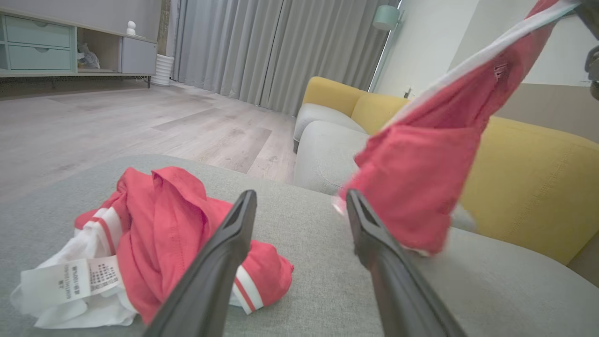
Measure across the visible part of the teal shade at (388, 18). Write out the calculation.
True span ≈ 27.8 cm
Edges: (375, 14), (397, 21)
Apparent span = √((397 - 375)² + (21 - 14)²) = 23 px
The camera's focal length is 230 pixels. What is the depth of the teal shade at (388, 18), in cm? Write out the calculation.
Distance = focal length · true span / apparent span = 230 · 27.8 / 23 = 278.0 cm
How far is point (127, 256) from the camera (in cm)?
15.4
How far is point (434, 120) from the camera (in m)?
0.267
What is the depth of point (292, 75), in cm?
338.0
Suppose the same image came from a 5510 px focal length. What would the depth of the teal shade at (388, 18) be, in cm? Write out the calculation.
Distance = focal length · true span / apparent span = 5510 · 27.8 / 23 = 6659.9 cm
